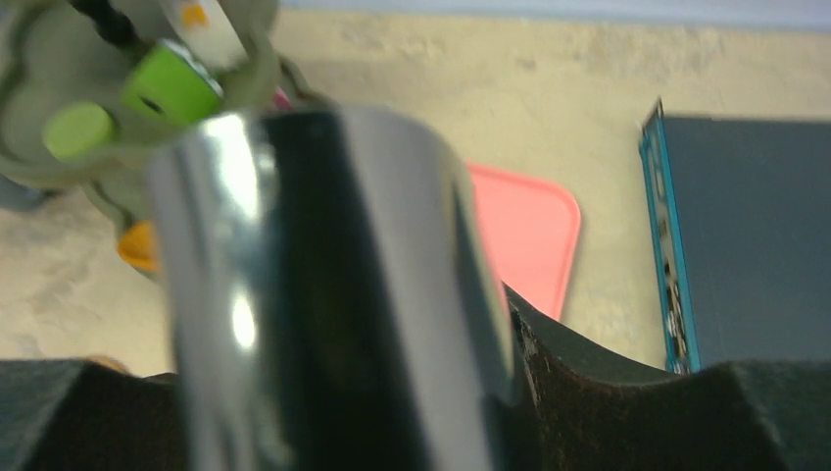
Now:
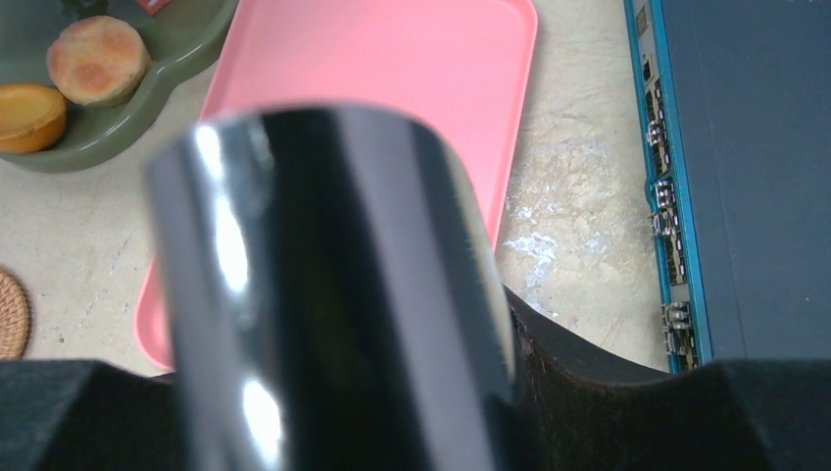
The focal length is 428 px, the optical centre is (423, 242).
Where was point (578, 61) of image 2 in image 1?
[611, 250]
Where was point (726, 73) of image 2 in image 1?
[730, 285]
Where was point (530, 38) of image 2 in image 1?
[573, 228]
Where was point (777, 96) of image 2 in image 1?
[771, 309]
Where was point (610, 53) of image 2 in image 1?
[637, 246]
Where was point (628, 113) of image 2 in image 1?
[651, 298]
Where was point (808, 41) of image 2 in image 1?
[793, 268]
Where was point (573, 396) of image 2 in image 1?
on the gripper
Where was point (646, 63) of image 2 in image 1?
[666, 262]
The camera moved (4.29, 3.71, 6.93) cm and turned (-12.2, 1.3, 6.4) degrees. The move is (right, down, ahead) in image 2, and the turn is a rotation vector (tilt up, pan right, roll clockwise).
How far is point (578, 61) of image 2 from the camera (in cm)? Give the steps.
Match in image 1: (611, 250)
Lens distortion: small
With the camera's turn undone = (611, 250) rotated by (12.2, -1.3, -6.4) degrees = (598, 137)
Disparity in y = 137 - 61 = 76 px
Pixels from centre = 137 - 242 = -105 px
Depth = (focal length × move down - pixels from centre × move ahead) / disparity = (428 × 3.71 - (-105) × 6.93) / 76 = (1587.88 - (-727.65)) / 76 = 2315.53 / 76 = 30.5 cm
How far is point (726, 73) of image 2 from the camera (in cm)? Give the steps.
Match in image 1: (730, 285)
Lens distortion: small
With the camera's turn undone = (730, 285) rotated by (12.2, -1.3, -6.4) degrees = (716, 160)
Disparity in y = 160 - 73 = 87 px
Pixels from centre = 160 - 242 = -82 px
Depth = (focal length × move down - pixels from centre × move ahead) / disparity = (428 × 3.71 - (-82) × 6.93) / 87 = (1587.88 - (-568.26)) / 87 = 2156.14 / 87 = 24.8 cm
